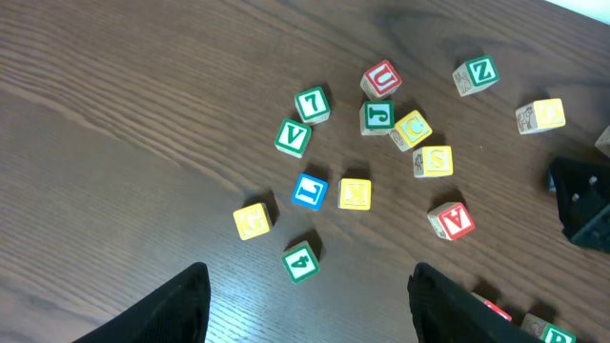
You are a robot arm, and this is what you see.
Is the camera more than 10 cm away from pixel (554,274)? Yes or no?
Yes
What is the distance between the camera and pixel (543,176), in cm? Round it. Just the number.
34
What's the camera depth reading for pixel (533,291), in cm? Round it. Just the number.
33
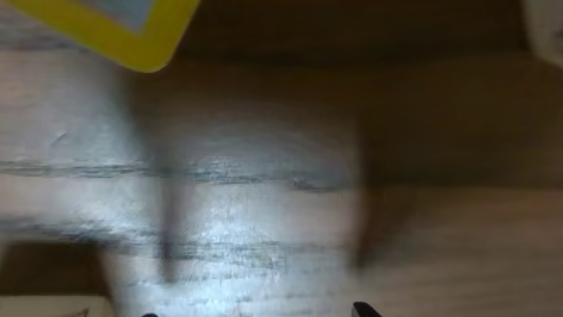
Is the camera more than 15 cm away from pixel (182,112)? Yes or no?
No
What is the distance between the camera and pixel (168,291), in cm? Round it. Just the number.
10
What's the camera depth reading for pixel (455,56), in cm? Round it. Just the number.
8
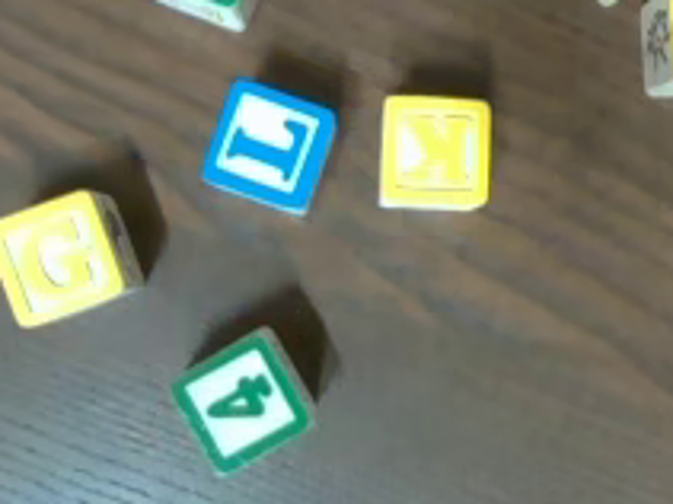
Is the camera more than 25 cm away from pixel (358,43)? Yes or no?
Yes
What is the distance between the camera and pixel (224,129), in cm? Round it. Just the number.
29
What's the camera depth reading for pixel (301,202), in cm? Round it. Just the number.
29
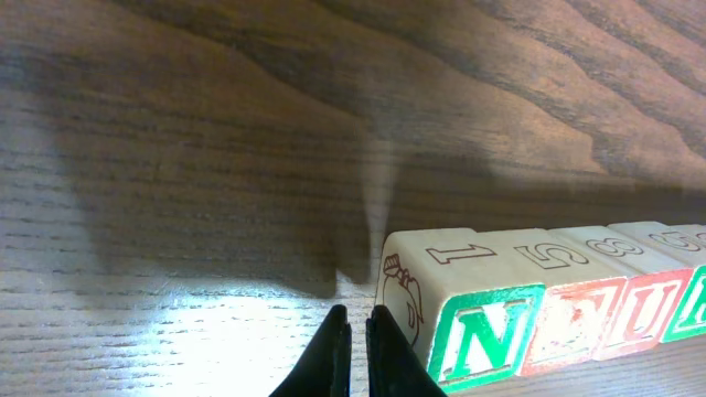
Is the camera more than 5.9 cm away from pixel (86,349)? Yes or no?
Yes
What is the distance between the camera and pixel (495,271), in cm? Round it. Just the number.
9
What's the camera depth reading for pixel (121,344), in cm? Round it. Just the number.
9
